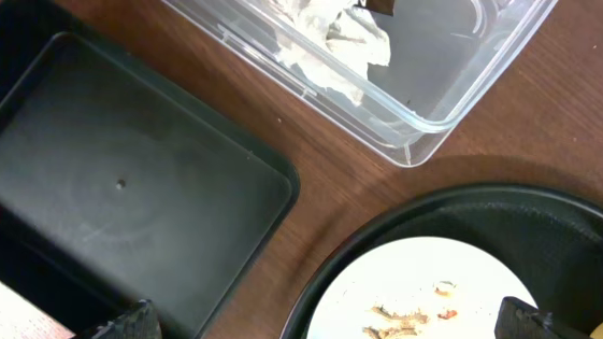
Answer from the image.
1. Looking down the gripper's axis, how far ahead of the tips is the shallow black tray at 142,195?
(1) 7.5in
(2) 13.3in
1
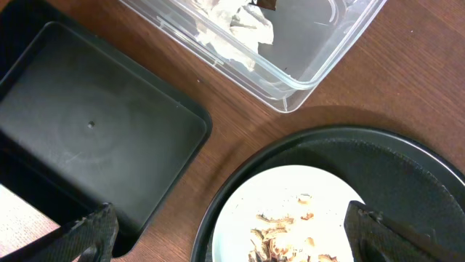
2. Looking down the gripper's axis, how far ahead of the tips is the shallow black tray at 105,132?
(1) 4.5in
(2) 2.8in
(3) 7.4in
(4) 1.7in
3
